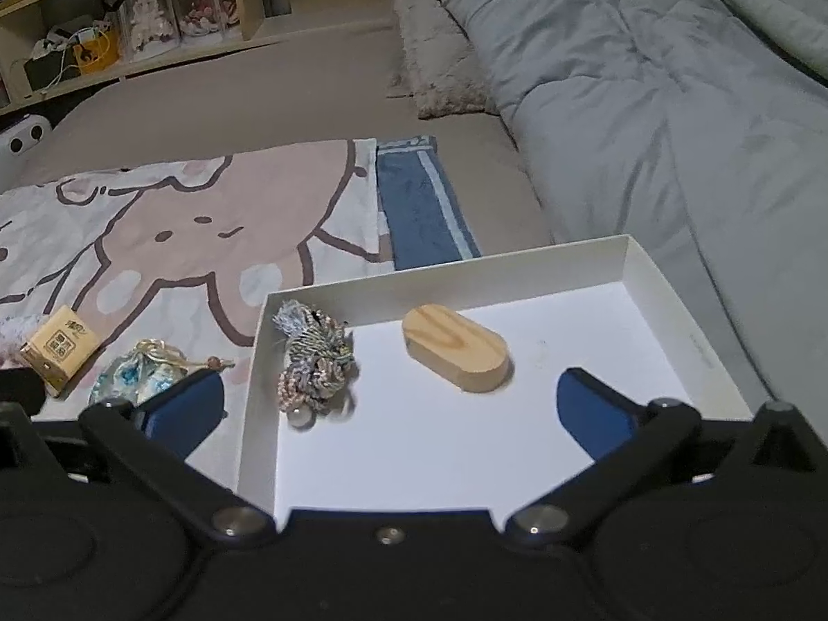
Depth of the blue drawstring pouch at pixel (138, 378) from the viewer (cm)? 38.5 centimeters
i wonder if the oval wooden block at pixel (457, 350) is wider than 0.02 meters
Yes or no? yes
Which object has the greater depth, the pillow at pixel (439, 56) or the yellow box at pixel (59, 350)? the pillow
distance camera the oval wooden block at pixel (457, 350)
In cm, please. 36.9 centimeters
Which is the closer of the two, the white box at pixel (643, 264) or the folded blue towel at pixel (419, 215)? the white box
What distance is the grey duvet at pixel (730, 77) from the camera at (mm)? 455 millimeters
